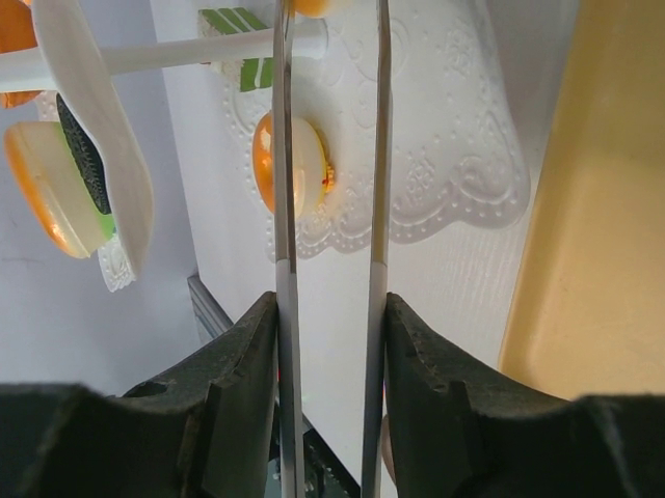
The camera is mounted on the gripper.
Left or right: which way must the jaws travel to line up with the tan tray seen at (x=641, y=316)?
right
